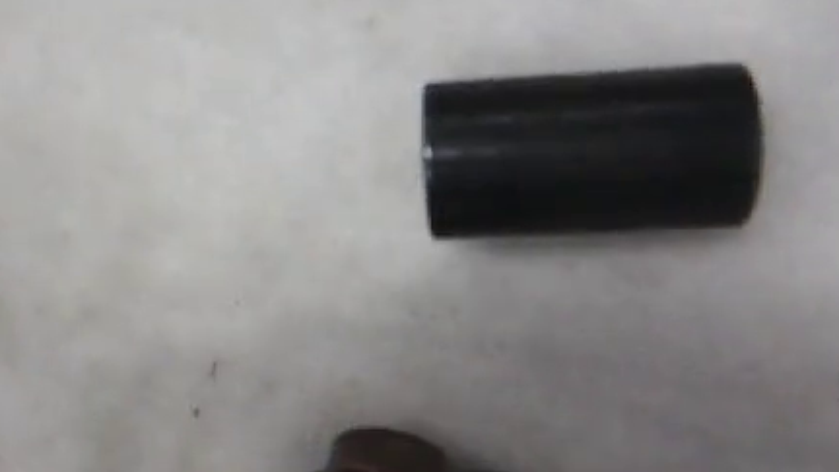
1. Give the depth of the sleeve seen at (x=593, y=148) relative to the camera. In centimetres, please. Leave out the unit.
10.0
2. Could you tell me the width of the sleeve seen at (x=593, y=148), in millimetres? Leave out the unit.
17
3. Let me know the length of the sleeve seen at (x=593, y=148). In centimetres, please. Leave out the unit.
3.5
